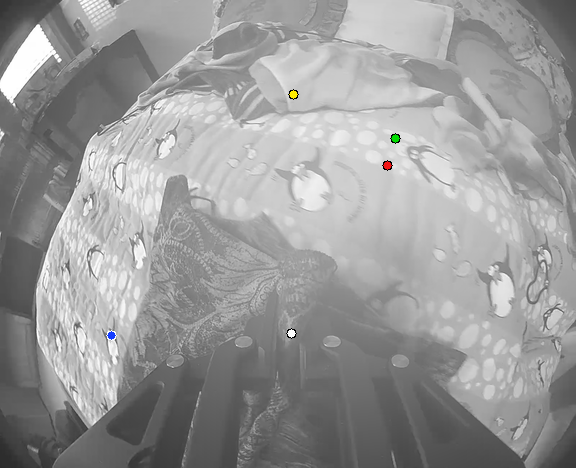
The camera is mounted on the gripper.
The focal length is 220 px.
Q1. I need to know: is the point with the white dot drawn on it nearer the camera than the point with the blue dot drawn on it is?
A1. Yes

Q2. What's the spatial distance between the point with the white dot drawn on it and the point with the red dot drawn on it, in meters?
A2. 0.144 m

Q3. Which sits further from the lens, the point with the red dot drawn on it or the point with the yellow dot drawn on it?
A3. The point with the yellow dot drawn on it

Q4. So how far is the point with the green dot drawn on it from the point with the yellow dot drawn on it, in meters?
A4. 0.103 m

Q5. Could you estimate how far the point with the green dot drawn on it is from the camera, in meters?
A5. 0.166 m

